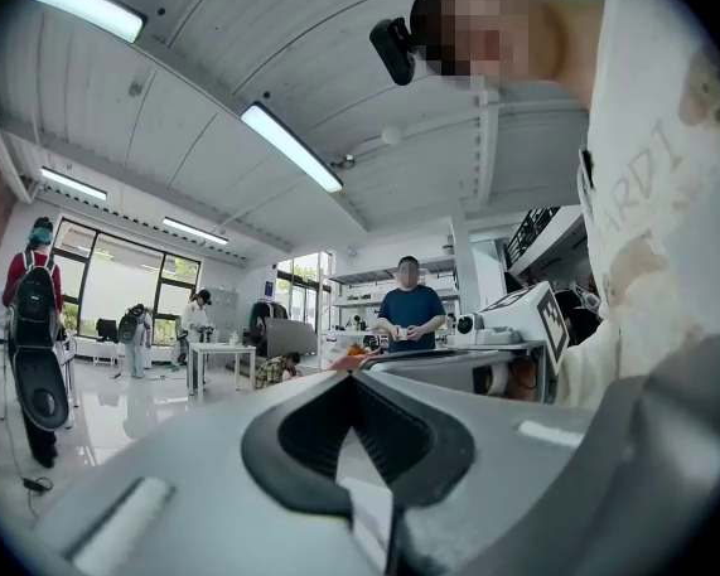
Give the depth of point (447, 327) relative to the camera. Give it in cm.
Depth: 209.8cm.
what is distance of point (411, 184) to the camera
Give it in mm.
It's about 2334mm away.
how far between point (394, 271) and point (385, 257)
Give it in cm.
About 481.9cm.
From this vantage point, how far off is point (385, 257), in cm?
739.9cm.
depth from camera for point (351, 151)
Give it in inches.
Estimated at 64.2in.
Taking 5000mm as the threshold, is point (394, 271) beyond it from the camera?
No.
